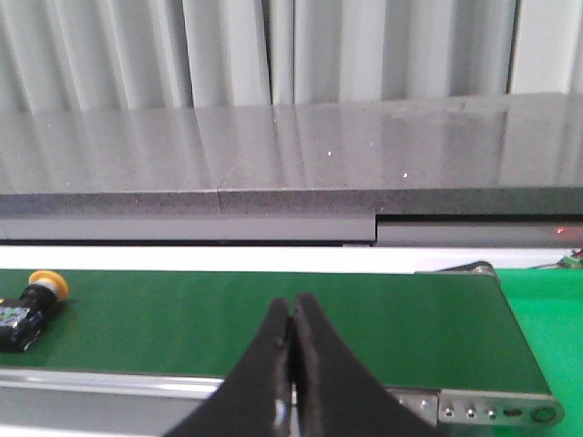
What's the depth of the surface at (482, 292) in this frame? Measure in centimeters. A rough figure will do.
42 cm
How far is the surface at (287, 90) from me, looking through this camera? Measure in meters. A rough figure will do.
1.23 m
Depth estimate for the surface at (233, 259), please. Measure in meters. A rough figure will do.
0.64 m
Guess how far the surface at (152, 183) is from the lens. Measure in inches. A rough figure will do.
27 in
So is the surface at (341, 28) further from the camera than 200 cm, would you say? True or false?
False
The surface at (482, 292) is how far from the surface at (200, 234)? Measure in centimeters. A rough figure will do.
41 cm
